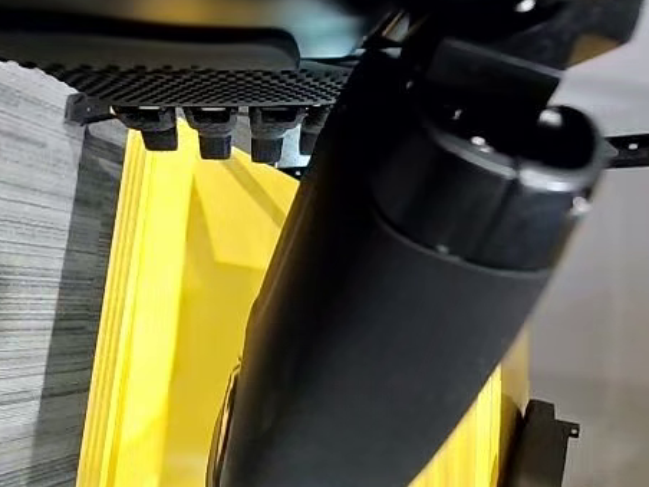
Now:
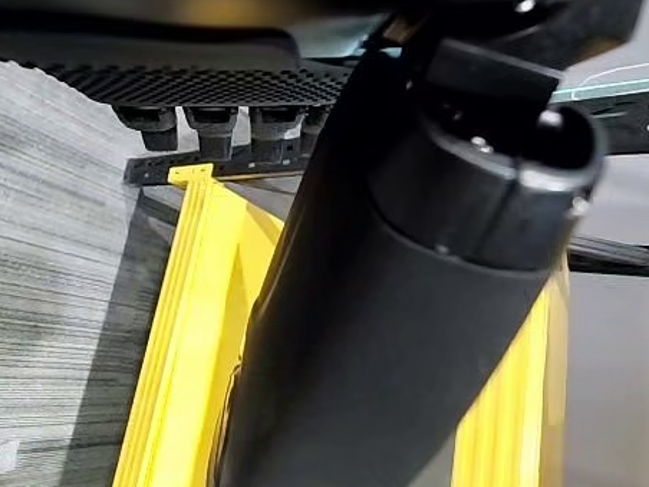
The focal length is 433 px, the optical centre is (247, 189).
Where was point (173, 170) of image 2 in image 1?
hidden
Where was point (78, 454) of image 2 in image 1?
[52, 402]
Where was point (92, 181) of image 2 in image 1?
[29, 121]
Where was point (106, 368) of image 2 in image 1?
[72, 317]
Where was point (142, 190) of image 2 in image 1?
[88, 129]
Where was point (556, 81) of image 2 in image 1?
on the gripper
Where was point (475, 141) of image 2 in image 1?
on the gripper
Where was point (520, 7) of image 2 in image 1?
on the gripper
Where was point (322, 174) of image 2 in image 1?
on the gripper
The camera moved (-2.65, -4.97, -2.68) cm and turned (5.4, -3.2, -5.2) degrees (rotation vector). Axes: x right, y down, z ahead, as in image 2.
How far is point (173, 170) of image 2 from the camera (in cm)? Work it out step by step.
Same point in image 1: hidden, so can't triangulate
Depth ≈ 64.3 cm
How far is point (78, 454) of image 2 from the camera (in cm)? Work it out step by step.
Same point in image 1: (52, 402)
Lens distortion: small
Corrected for the turn = (52, 402) rotated by (-5.4, 3.2, 5.2) degrees = (51, 431)
Shift in x = 51 - 78 = -27 px
Pixels from centre = 51 - 247 = -196 px
Depth = (focal length × move right - pixels from centre × move ahead) / shift = (433 × (-2.65) - (-196) × (-2.68)) / (-27) = (-1147.45 - 525.28) / (-27) = -1672.73 / (-27) = 62.0 cm
